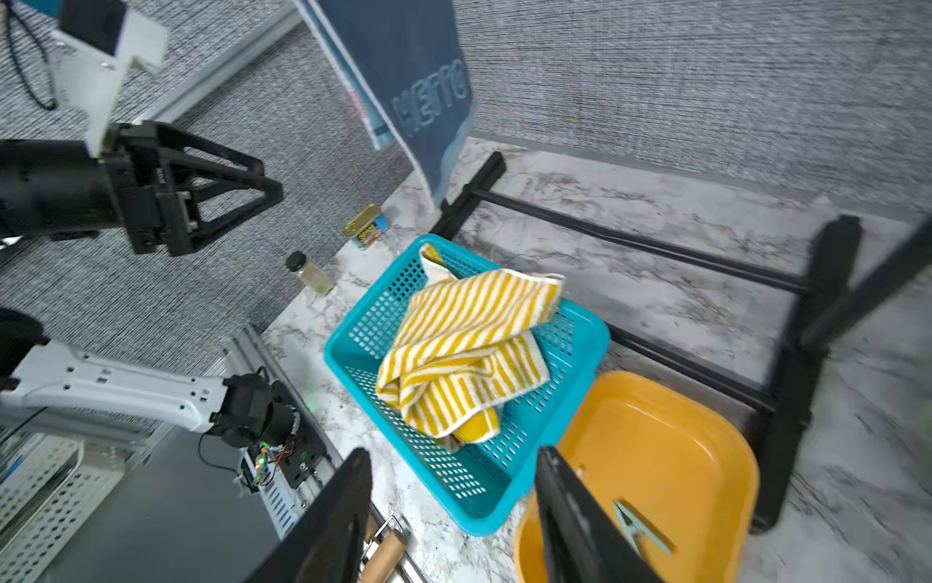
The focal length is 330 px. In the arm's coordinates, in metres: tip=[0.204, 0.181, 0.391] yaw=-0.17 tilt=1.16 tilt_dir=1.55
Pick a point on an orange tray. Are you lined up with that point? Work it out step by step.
Orange tray: pixel (655, 452)
Spot straight below the gripper: (561, 539)
Error right in the picture: about 0.122 m
Error up in the picture: about 0.077 m
Picture right, in the arm's axes = (cos(yaw), sin(yaw)) = (cos(-0.17), sin(-0.17)) = (0.986, -0.169)
Picture up, in the arm's axes = (-sin(yaw), cos(yaw)) = (0.169, 0.986)
Move = error right * picture right + error up * picture up = 0.122 * (0.986, -0.169) + 0.077 * (0.169, 0.986) = (0.133, 0.055) m
Target = tip + move = (0.204, 0.181) + (0.133, 0.055) = (0.337, 0.236) m
Length of the move = sqrt(0.133^2 + 0.055^2) = 0.144 m
Lined up (within 0.02 m)? 0.144 >= 0.02, so no
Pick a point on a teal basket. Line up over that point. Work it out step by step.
Teal basket: pixel (477, 480)
Spot straight below the gripper: (561, 539)
Error right in the picture: about -0.093 m
Error up in the picture: about 0.055 m
Picture right, in the arm's axes = (cos(yaw), sin(yaw)) = (cos(-0.17), sin(-0.17)) = (0.986, -0.169)
Picture up, in the arm's axes = (-sin(yaw), cos(yaw)) = (0.169, 0.986)
Move = error right * picture right + error up * picture up = -0.093 * (0.986, -0.169) + 0.055 * (0.169, 0.986) = (-0.082, 0.070) m
Target = tip + move = (0.204, 0.181) + (-0.082, 0.070) = (0.122, 0.251) m
Length of the move = sqrt((-0.082)^2 + 0.070^2) = 0.108 m
Lined up before the move (within 0.02 m)? 0.108 >= 0.02, so no
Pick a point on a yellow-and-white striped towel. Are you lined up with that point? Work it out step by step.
Yellow-and-white striped towel: pixel (464, 359)
Spot straight below the gripper: (561, 539)
Error right in the picture: about -0.092 m
Error up in the picture: about 0.186 m
Picture right, in the arm's axes = (cos(yaw), sin(yaw)) = (cos(-0.17), sin(-0.17)) = (0.986, -0.169)
Picture up, in the arm's axes = (-sin(yaw), cos(yaw)) = (0.169, 0.986)
Move = error right * picture right + error up * picture up = -0.092 * (0.986, -0.169) + 0.186 * (0.169, 0.986) = (-0.059, 0.199) m
Target = tip + move = (0.204, 0.181) + (-0.059, 0.199) = (0.145, 0.380) m
Length of the move = sqrt((-0.059)^2 + 0.199^2) = 0.208 m
Lined up (within 0.02 m)? 0.208 >= 0.02, so no
